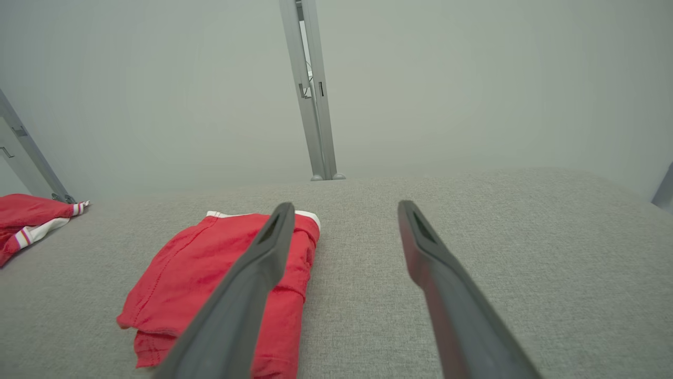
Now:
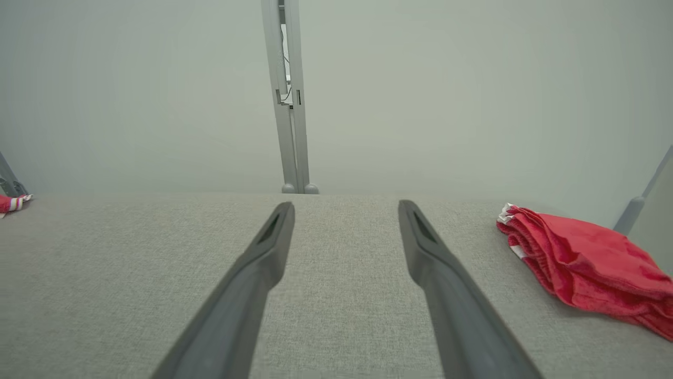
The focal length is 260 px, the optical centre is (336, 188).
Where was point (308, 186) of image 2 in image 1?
[335, 175]
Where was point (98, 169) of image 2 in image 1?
[139, 176]
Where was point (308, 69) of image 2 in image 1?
[328, 60]
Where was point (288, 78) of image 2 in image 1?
[310, 73]
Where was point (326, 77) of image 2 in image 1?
[346, 66]
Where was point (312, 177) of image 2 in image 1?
[338, 165]
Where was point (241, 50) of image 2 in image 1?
[263, 49]
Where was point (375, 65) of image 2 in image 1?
[393, 49]
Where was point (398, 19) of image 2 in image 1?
[413, 0]
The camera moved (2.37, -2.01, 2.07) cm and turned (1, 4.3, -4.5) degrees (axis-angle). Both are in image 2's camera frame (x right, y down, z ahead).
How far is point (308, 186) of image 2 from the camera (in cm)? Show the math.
Match in image 1: (335, 175)
Lens distortion: small
Corrected for the turn = (335, 175) rotated by (-1, -4.3, 4.5) degrees = (316, 179)
Shift in x = 316 - 308 = 8 px, too small to triangulate
Estimated depth ≈ 77.2 cm
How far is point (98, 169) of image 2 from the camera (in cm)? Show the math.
Match in image 1: (139, 176)
Lens distortion: too large to triangulate
Estimated depth ≈ 80.1 cm
